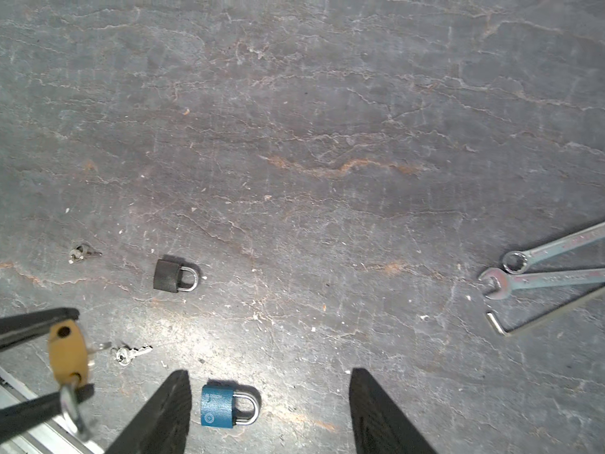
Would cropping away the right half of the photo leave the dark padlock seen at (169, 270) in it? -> yes
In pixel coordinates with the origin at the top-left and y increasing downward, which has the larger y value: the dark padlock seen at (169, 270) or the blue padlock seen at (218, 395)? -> the blue padlock
